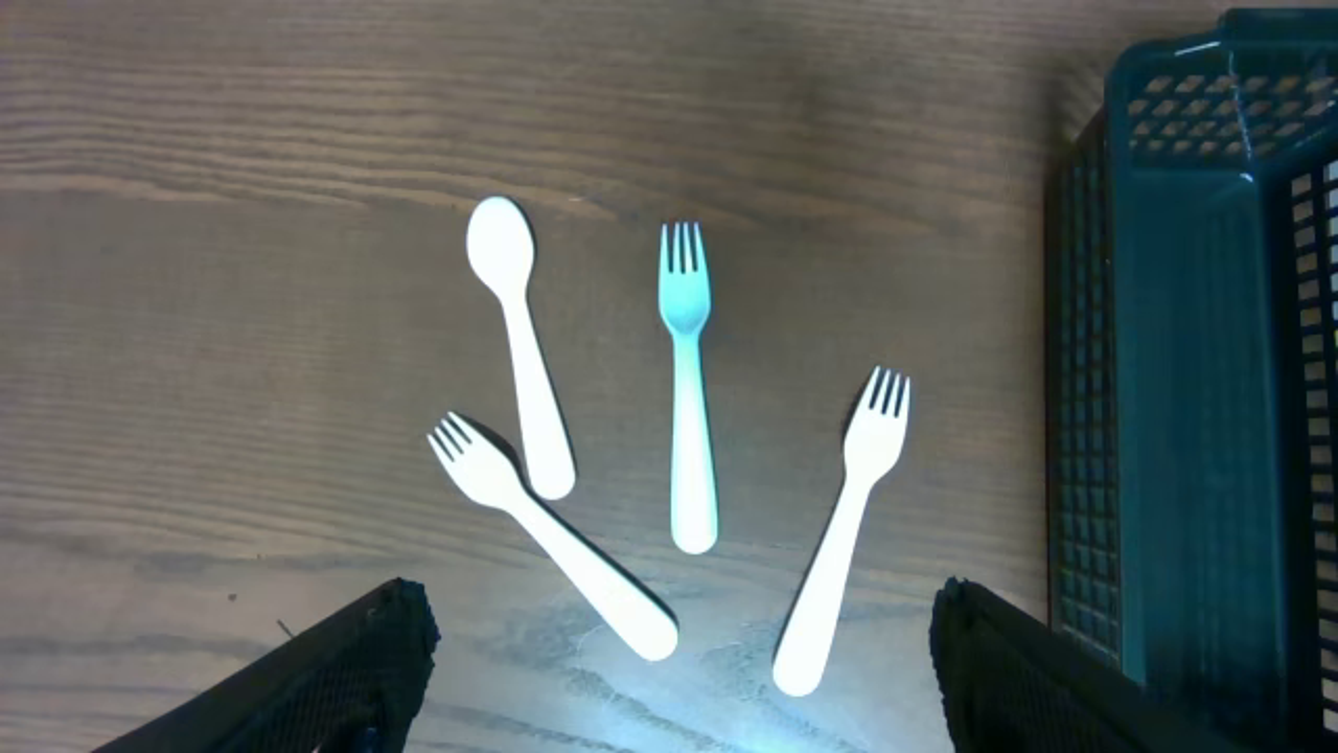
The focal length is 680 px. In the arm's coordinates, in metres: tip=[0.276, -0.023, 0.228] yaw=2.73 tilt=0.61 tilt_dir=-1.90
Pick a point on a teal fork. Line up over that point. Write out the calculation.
Teal fork: at (684, 281)
Where the gripper would land: (699, 520)
Gap right in the picture ≈ -0.007 m
Gap up in the picture ≈ 0.117 m
Picture right, in the arm's axes = (cos(yaw), sin(yaw)) = (cos(2.73), sin(2.73)) = (-0.916, 0.400)
Picture up, in the arm's axes = (-sin(yaw), cos(yaw)) = (-0.400, -0.916)
Move = gap right × picture right + gap up × picture up = -0.007 × (-0.916, 0.400) + 0.117 × (-0.400, -0.916) = (-0.040, -0.110) m
Goal = tip + move = (0.276, -0.023) + (-0.040, -0.110) = (0.236, -0.133) m
Distance to move = √((-0.040)² + (-0.110)²) = 0.117 m
Lined up already (within 0.02 m)? 0.117 ≥ 0.02, so no
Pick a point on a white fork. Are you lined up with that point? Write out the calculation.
White fork: at (874, 436)
Where the gripper would land: (699, 520)
Gap right in the picture ≈ 0.084 m
Gap up in the picture ≈ 0.041 m
Picture right, in the arm's axes = (cos(yaw), sin(yaw)) = (cos(2.73), sin(2.73)) = (-0.916, 0.400)
Picture up, in the arm's axes = (-sin(yaw), cos(yaw)) = (-0.400, -0.916)
Move = gap right × picture right + gap up × picture up = 0.084 × (-0.916, 0.400) + 0.041 × (-0.400, -0.916) = (-0.093, -0.004) m
Goal = tip + move = (0.276, -0.023) + (-0.093, -0.004) = (0.183, -0.027) m
Distance to move = √((-0.093)² + (-0.004)²) = 0.093 m
Lined up (within 0.02 m)? 0.093 ≥ 0.02, so no
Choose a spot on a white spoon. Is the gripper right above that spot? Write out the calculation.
White spoon: at (498, 241)
Where the gripper would land: (699, 520)
Gap right in the picture ≈ -0.104 m
Gap up in the picture ≈ 0.140 m
Picture right, in the arm's axes = (cos(yaw), sin(yaw)) = (cos(2.73), sin(2.73)) = (-0.916, 0.400)
Picture up, in the arm's axes = (-sin(yaw), cos(yaw)) = (-0.400, -0.916)
Move = gap right × picture right + gap up × picture up = -0.104 × (-0.916, 0.400) + 0.140 × (-0.400, -0.916) = (0.039, -0.170) m
Goal = tip + move = (0.276, -0.023) + (0.039, -0.170) = (0.315, -0.193) m
Distance to move = √(0.039² + (-0.170)²) = 0.174 m
Lined up (within 0.02 m)? 0.174 ≥ 0.02, so no
